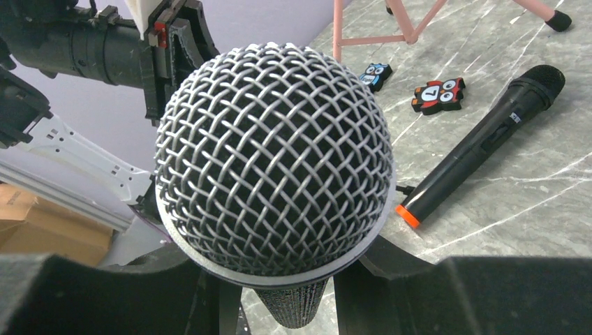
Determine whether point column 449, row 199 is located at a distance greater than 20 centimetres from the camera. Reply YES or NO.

YES

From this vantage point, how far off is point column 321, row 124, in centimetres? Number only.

6.2

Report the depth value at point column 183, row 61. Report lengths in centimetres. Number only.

25.1

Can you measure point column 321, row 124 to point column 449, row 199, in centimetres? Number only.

35.7

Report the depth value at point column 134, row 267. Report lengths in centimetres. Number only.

6.3

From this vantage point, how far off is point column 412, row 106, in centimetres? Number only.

47.4

